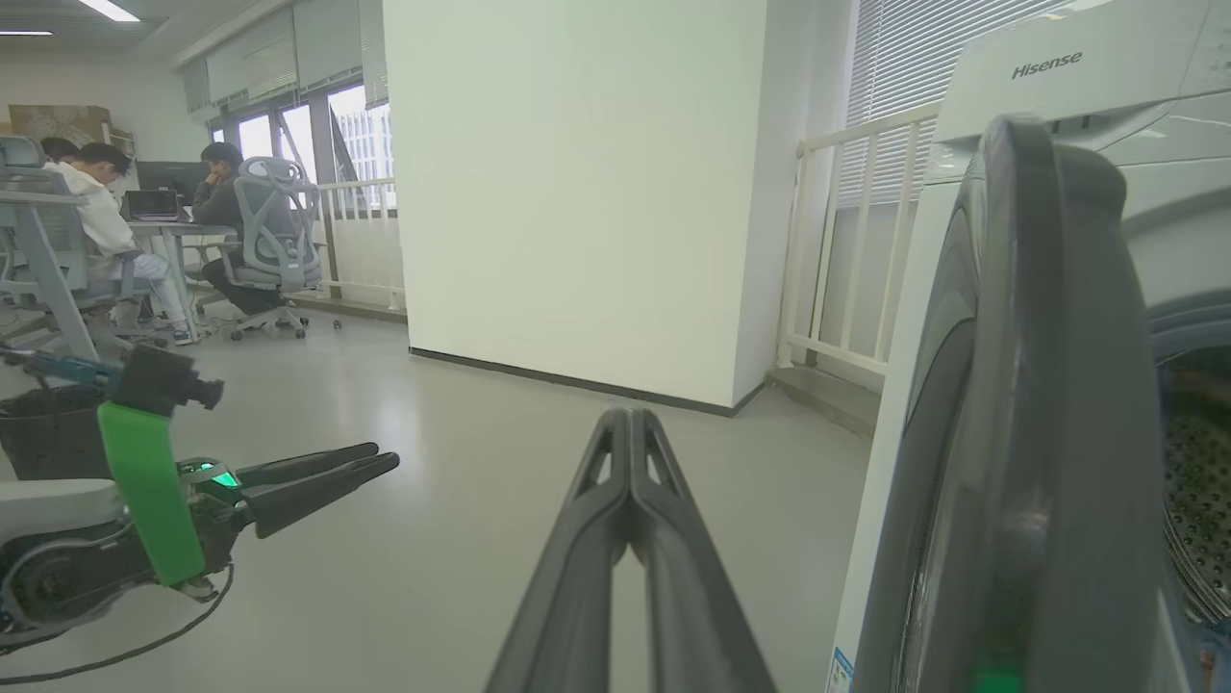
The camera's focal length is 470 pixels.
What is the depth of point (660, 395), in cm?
205.1
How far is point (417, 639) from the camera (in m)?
0.839
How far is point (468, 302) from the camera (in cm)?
237.8
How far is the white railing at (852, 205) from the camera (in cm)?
164.9
